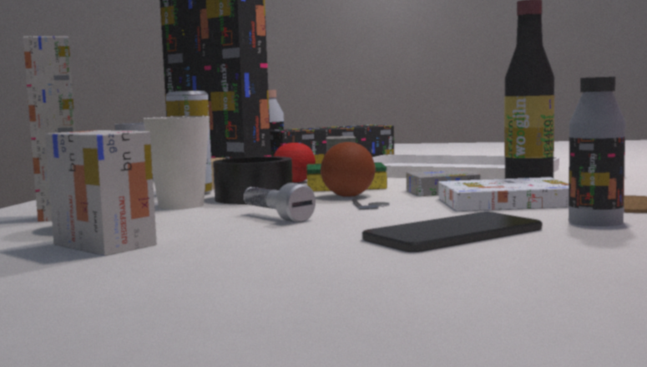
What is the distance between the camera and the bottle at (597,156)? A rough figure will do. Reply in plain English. It's 64 centimetres away.
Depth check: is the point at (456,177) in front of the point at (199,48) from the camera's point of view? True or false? True
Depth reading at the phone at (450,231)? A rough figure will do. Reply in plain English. 60 centimetres from the camera.
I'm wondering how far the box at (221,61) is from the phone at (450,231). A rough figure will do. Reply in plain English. Roughly 62 centimetres.
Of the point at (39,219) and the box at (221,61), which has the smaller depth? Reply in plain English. The point at (39,219) is closer to the camera.
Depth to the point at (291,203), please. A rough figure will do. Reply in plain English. Approximately 70 centimetres.
